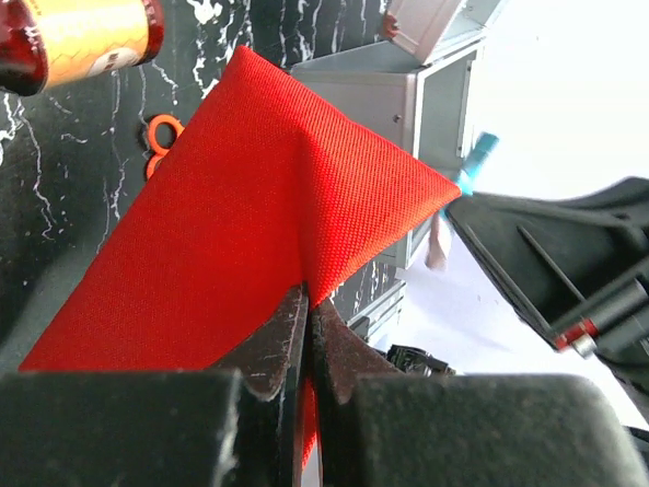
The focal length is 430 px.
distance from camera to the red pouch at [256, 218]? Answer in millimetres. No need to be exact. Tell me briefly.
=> Maybe 161 millimeters.
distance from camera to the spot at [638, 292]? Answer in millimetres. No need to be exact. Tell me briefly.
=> Maybe 205 millimeters.
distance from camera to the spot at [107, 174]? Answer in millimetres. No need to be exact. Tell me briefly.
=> Maybe 226 millimeters.
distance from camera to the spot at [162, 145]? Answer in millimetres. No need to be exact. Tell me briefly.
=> Maybe 255 millimeters.
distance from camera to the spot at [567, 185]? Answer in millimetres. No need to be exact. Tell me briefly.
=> Maybe 696 millimeters.
